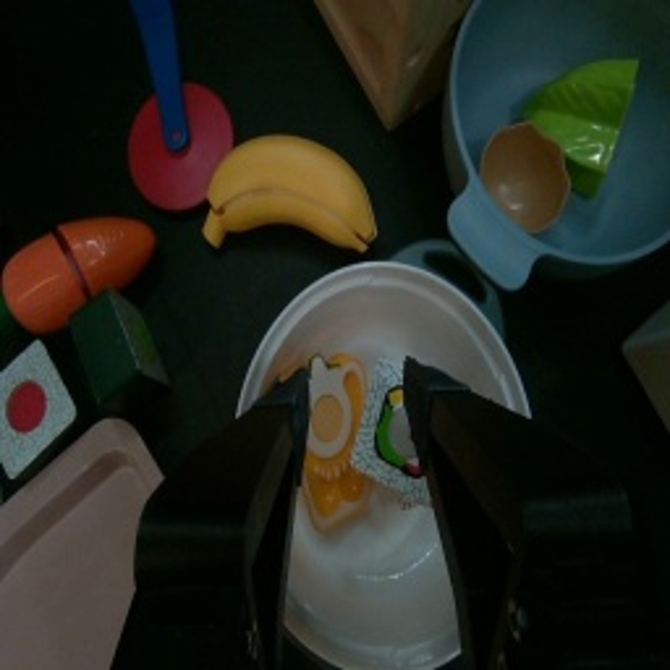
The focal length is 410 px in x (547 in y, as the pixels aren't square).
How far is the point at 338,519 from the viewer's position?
205mm

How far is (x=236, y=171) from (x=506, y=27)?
0.172 metres

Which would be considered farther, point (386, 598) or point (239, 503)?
point (386, 598)

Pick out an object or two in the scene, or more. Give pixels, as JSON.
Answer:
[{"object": "white pot", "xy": [289, 354]}]

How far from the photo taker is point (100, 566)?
22.5 centimetres

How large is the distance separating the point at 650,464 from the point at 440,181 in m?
0.169

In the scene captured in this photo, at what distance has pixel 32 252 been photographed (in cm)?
22.8

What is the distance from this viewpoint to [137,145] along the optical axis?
0.268m

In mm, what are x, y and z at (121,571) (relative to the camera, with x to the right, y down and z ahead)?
(-117, 97, 224)

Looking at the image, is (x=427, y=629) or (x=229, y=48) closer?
(x=427, y=629)

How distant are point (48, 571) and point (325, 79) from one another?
28.1cm

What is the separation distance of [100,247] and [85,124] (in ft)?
0.311

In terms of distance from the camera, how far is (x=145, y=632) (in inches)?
2.70

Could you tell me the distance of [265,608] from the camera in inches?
4.02

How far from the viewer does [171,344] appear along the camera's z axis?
24.8 centimetres

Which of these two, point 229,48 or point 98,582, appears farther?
point 229,48

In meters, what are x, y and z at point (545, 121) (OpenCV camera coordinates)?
(0.117, -0.090, 0.227)

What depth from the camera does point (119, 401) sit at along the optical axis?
211 mm
